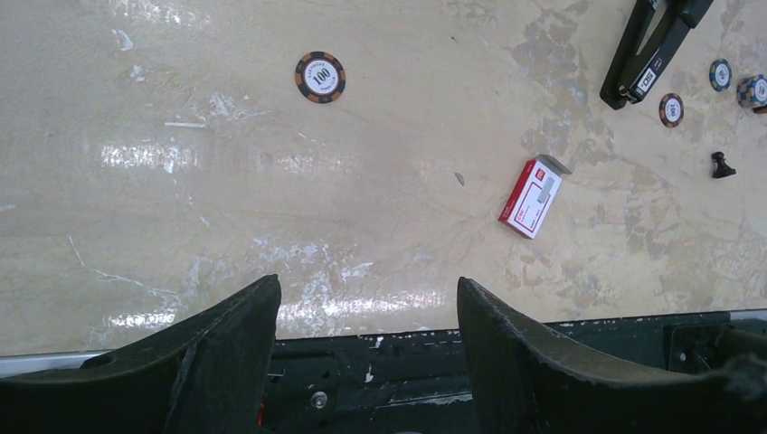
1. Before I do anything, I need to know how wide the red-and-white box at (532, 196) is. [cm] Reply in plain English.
The span of the red-and-white box at (532, 196) from edge to edge is 4.1 cm.
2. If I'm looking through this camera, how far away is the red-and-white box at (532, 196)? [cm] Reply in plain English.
The estimated depth of the red-and-white box at (532, 196) from the camera is 37.1 cm.
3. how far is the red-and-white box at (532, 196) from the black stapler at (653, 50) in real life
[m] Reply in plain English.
The actual distance between the black stapler at (653, 50) and the red-and-white box at (532, 196) is close to 0.193 m.
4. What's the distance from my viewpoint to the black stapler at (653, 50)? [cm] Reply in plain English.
In this image, the depth of the black stapler at (653, 50) is roughly 38.1 cm.
